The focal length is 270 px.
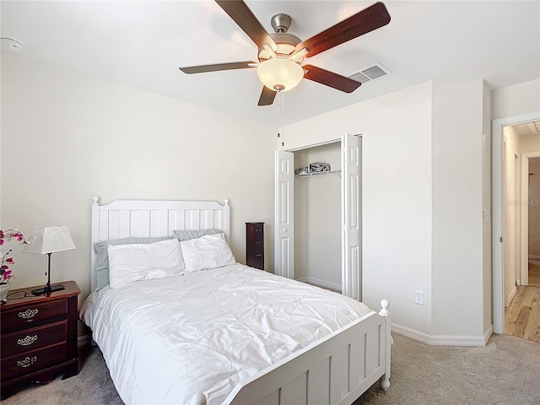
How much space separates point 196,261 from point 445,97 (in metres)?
3.01

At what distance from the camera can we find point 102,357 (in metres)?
2.38

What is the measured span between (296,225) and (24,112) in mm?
3740

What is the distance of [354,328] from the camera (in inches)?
63.9

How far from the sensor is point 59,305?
2057mm

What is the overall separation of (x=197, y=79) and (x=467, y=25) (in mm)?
2255

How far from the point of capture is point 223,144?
147 inches

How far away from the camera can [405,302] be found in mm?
2887

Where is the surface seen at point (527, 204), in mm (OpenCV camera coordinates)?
(3685, 30, 3887)

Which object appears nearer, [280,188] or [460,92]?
[460,92]

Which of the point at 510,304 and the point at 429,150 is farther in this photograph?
the point at 510,304

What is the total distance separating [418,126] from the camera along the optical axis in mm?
2816

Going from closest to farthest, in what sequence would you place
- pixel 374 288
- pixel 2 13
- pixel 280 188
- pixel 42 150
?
1. pixel 2 13
2. pixel 42 150
3. pixel 374 288
4. pixel 280 188

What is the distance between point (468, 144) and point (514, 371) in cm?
198

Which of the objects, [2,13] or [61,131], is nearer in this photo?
[2,13]

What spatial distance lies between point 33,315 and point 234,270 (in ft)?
5.30

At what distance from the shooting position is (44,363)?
1.99 meters

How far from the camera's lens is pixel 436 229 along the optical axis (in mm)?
2703

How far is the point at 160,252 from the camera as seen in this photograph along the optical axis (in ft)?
8.64

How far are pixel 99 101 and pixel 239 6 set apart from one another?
213 cm

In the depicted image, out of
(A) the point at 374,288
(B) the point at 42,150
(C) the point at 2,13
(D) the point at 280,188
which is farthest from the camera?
(D) the point at 280,188

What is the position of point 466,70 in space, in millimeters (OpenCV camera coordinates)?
(1794, -1207, 2486)

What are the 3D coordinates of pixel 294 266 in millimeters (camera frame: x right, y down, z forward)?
(433, 1109, 4734)
